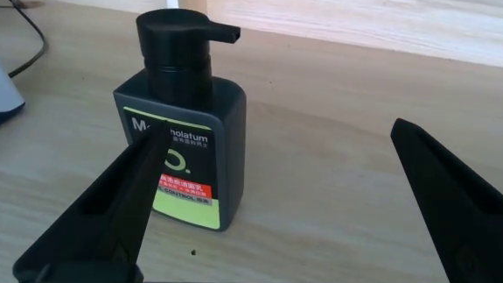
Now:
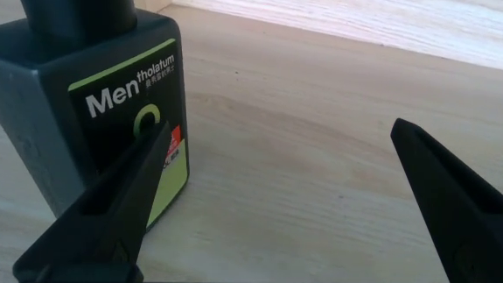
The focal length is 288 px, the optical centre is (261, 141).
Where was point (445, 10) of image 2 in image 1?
[449, 18]
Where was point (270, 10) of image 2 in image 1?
[293, 25]
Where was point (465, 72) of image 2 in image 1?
[469, 71]
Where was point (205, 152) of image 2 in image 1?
[254, 147]
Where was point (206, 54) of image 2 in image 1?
[243, 68]
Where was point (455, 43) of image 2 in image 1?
[459, 46]
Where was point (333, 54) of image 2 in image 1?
[350, 62]
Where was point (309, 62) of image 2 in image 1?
[329, 70]
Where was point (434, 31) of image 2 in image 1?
[440, 37]
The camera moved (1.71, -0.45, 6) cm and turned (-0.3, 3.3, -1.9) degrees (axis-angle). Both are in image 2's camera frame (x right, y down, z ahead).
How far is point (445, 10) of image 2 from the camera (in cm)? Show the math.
In image 1: (449, 18)
Lens distortion: small
With the camera's turn undone = (449, 18) rotated by (0.3, -3.3, 1.9) degrees = (430, 26)
Parallax in y = 26 - 10 = 16 px
Pixels from centre = 26 - 141 = -115 px
Depth = (focal length × move down - pixels from centre × move ahead) / parallax = (288 × (-0.45) - (-115) × 6) / 16 = (-129.6 - (-690)) / 16 = 560.4 / 16 = 35.0 cm
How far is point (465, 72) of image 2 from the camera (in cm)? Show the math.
In image 1: (469, 71)
Lens distortion: small
With the camera's turn undone = (469, 71) rotated by (0.3, -3.3, 1.9) degrees = (447, 79)
Parallax in x = 447 - 465 = -18 px
Pixels from centre = 447 - 261 = 186 px
Depth = (focal length × move right - pixels from centre × move ahead) / parallax = (288 × 1.71 - 186 × 6) / (-18) = (492.48 - 1116) / (-18) = -623.52 / (-18) = 34.6 cm
